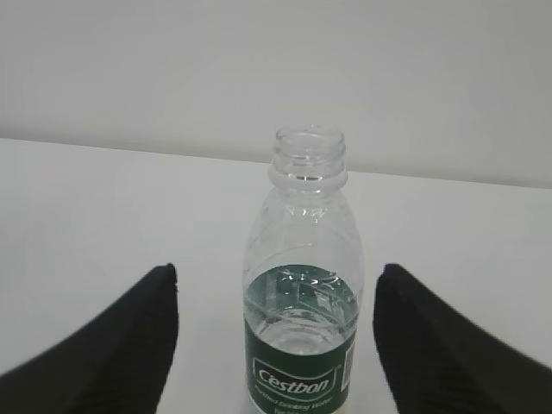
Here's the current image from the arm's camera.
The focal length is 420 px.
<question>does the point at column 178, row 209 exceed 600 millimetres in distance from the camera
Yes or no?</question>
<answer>No.</answer>
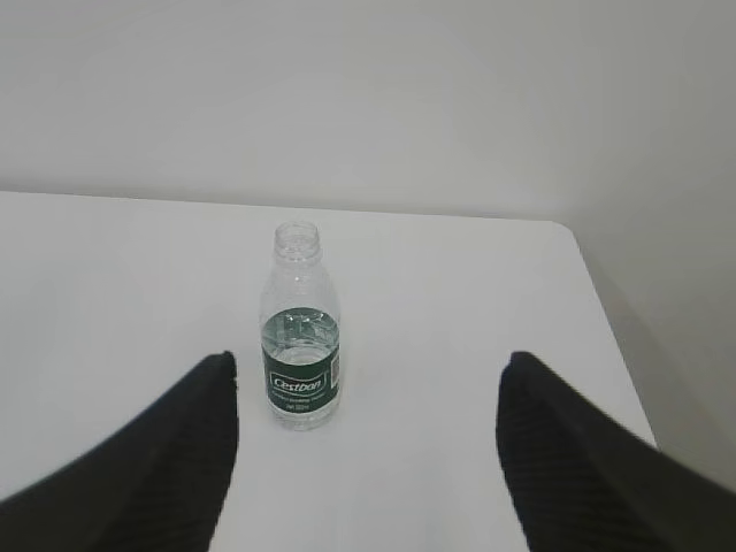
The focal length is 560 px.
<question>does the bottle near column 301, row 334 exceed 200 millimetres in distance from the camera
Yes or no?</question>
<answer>Yes.</answer>
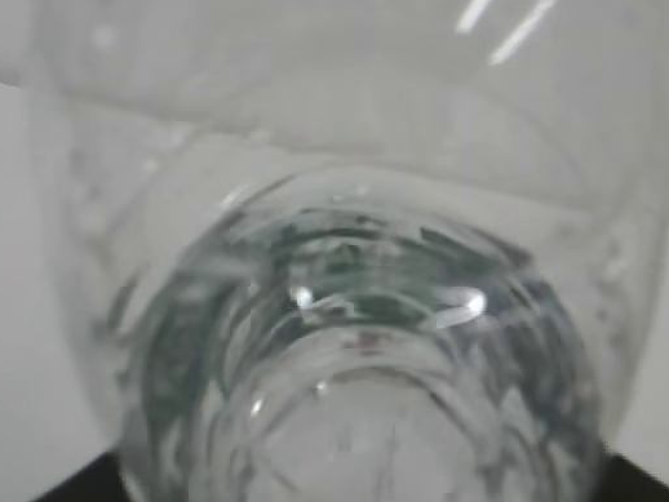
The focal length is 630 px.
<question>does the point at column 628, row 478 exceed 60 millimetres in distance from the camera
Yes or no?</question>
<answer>Yes.</answer>
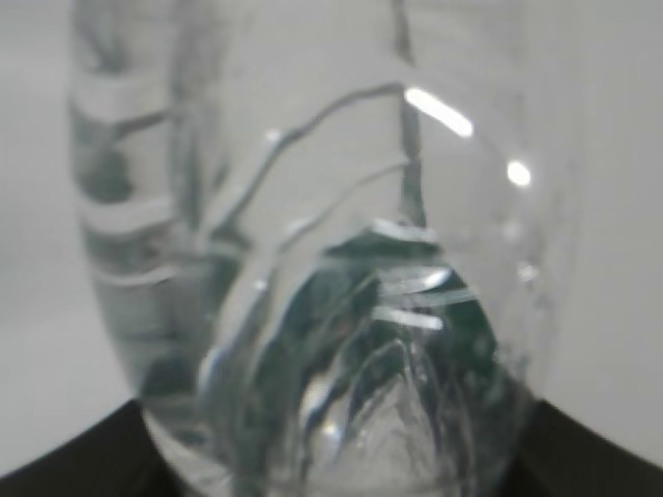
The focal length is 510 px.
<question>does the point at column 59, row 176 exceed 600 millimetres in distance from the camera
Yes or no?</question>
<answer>No.</answer>
